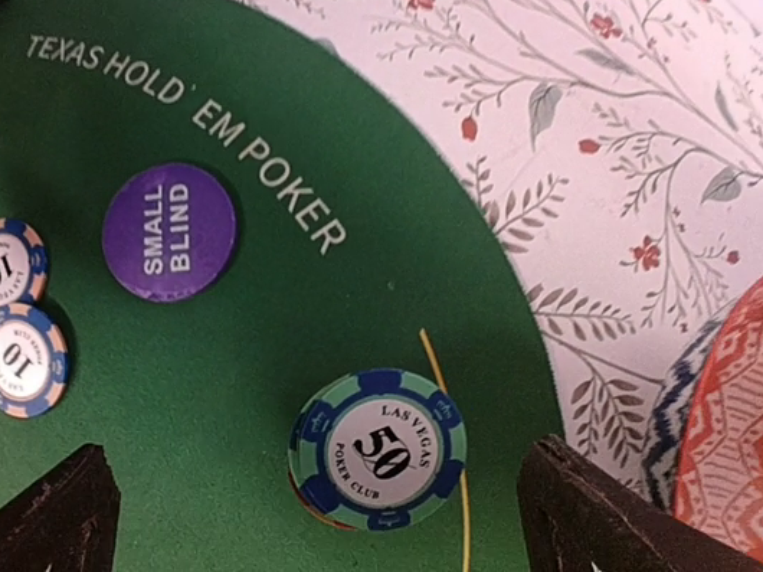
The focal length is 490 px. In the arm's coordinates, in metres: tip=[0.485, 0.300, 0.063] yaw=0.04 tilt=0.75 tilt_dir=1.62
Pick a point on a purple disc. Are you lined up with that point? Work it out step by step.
Purple disc: pixel (170, 219)
Spot straight below the gripper: (319, 465)
Offset right in the image ≈ -0.048 m
Offset up in the image ≈ 0.071 m
Image right, in the arm's axes = (cos(yaw), sin(yaw)) = (cos(0.04), sin(0.04)) = (0.999, 0.040)
Image up, in the arm's axes = (-sin(yaw), cos(yaw)) = (-0.040, 0.999)
Move = offset right × image right + offset up × image up = -0.048 × (0.999, 0.040) + 0.071 × (-0.040, 0.999) = (-0.051, 0.069) m
Target = tip + move = (0.485, 0.300) + (-0.051, 0.069) = (0.434, 0.369) m
Length of the move = √((-0.051)² + 0.069²) = 0.086 m
Lined up (within 0.02 m)? 0.086 ≥ 0.02, so no
